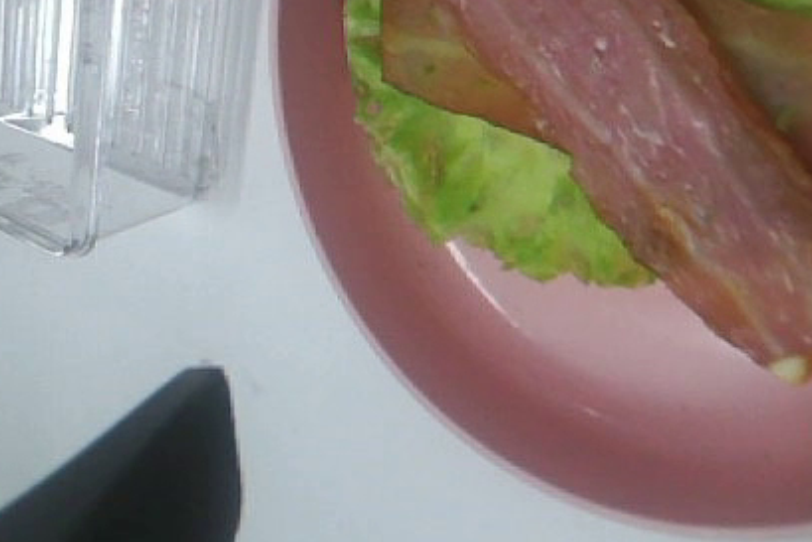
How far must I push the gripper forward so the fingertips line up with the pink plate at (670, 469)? 8.9 centimeters.
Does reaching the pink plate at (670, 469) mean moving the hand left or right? Right.
